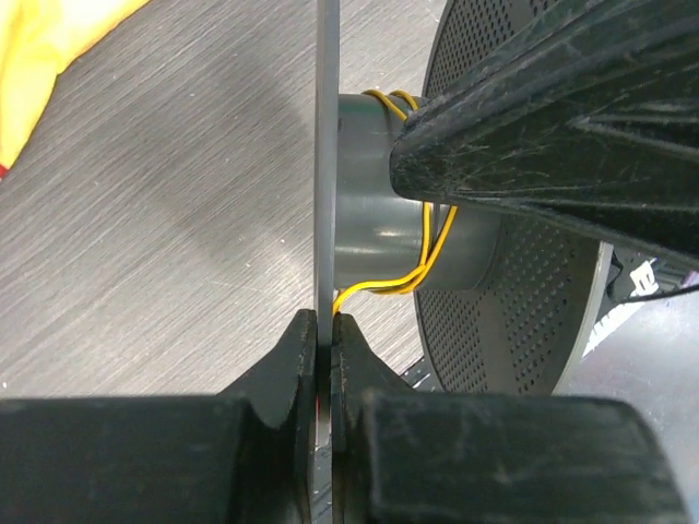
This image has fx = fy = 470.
Prompt: Find the distance between the spot at pixel (x=608, y=354) and the camera. Report lengths in cm. Just the number.
Response: 52.9

Prompt: Compute the depth of the spot at pixel (x=596, y=140) in camera coordinates. Report lengths in cm. Just the number.
Response: 7.7

Prompt: i need the depth for the spot at pixel (x=123, y=94)
Report lengths in cm. Just the number.
Response: 33.4

Prompt: Looking at this photo, what's the depth of the spot at pixel (x=110, y=158)? Report lengths in cm. Just the number.
Response: 33.9

Prompt: How far off is the spot at pixel (x=83, y=150) from whoever took this picture? Report lengths in cm. Just the number.
Response: 33.2

Prompt: Give me the depth of the spot at pixel (x=508, y=75). Report lengths in cm. Just the number.
Response: 7.8

